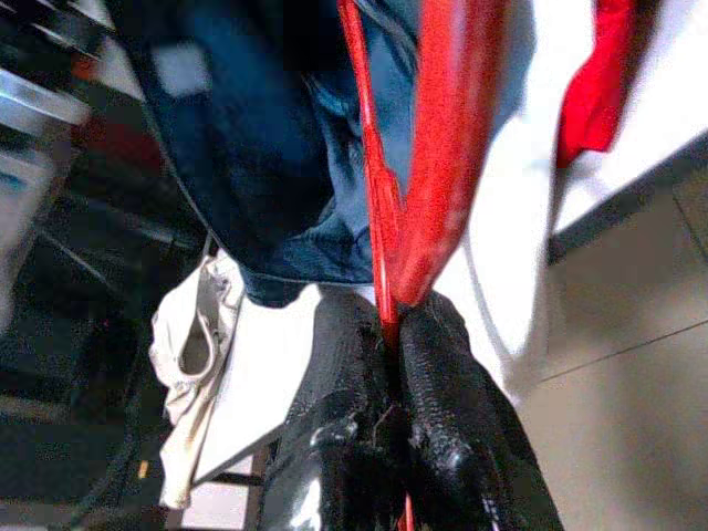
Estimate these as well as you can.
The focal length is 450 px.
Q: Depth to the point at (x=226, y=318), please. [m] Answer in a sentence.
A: The point at (x=226, y=318) has a depth from the camera of 0.738 m.
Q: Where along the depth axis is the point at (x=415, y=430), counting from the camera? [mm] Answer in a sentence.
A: The distance between the lens and the point at (x=415, y=430) is 61 mm.
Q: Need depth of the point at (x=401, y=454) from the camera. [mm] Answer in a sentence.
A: The point at (x=401, y=454) is at a depth of 61 mm.
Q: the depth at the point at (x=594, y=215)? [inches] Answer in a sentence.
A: Along the camera's viewing axis, the point at (x=594, y=215) is 6.6 in out.
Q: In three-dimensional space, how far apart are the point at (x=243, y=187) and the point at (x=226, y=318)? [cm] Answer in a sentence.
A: The Euclidean distance from the point at (x=243, y=187) to the point at (x=226, y=318) measures 54.0 cm.
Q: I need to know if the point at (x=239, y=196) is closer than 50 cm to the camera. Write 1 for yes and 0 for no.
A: 1
